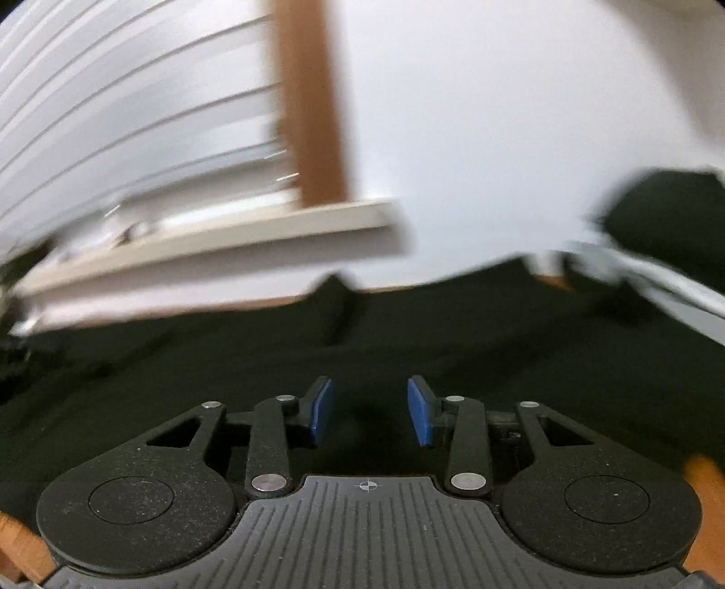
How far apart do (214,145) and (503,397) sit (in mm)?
484

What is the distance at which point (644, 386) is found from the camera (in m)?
0.186

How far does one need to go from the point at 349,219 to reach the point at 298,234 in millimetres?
60

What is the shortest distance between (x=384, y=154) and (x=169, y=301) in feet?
1.232

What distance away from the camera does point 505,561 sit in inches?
1.38

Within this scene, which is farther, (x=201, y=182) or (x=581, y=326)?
(x=201, y=182)

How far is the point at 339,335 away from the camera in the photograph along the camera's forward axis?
32.1 cm

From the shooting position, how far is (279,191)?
0.476 meters

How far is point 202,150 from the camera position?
424 millimetres

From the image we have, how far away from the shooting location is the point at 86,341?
13.87 inches

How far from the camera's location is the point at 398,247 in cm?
40.6

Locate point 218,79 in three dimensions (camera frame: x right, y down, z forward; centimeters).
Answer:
(-22.2, -33.2, 37.9)

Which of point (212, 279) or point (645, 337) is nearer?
point (645, 337)

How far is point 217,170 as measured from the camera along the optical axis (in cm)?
43.3

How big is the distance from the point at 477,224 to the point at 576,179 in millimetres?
152

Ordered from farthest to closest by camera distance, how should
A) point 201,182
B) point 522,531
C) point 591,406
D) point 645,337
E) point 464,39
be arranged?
1. point 201,182
2. point 464,39
3. point 645,337
4. point 591,406
5. point 522,531

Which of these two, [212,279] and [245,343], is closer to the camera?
[245,343]

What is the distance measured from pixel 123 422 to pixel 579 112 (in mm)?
599

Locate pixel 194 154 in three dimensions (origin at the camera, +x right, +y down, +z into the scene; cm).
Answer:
(-26.6, -22.9, 42.7)

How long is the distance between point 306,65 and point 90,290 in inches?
20.37

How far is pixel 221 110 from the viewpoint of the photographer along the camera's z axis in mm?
400

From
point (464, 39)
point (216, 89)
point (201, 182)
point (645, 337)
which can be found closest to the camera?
point (645, 337)

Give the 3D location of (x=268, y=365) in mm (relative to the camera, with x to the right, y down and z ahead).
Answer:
(-90, 53, 286)
